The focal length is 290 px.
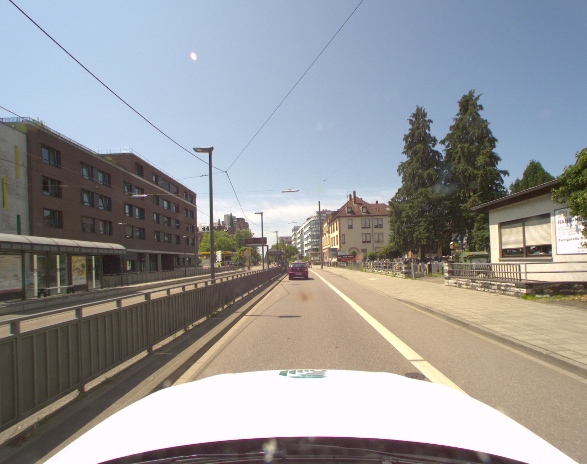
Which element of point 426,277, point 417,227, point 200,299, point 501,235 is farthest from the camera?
point 417,227

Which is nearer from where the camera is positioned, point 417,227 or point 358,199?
point 417,227

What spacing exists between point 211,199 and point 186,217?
55133mm

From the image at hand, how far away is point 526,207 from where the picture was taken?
1104 centimetres

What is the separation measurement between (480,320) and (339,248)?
61.7 meters

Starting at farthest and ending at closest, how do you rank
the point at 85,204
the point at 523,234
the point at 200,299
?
the point at 85,204 > the point at 523,234 > the point at 200,299

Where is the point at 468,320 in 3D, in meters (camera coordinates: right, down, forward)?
(3.88, 1.93, 6.28)

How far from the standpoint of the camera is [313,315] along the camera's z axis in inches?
297

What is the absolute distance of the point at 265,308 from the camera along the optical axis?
890cm

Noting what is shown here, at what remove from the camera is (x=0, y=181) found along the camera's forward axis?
24009 millimetres

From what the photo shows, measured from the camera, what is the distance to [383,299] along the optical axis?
10706mm

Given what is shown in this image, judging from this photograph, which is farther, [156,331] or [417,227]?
[417,227]

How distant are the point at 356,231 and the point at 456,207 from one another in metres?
39.6

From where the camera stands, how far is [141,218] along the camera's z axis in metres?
44.2

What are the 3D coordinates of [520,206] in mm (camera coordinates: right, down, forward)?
(8801, -932, 11334)

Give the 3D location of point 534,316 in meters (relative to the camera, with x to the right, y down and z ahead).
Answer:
(5.33, 1.83, 6.24)

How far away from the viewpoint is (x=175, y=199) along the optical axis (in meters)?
55.6

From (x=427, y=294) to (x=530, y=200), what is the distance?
5.13 metres

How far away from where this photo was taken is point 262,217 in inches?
778

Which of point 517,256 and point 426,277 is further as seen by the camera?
point 426,277

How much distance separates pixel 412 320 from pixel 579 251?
6.39 meters

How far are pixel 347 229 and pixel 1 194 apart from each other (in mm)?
55967

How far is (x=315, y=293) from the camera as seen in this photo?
42.7 ft
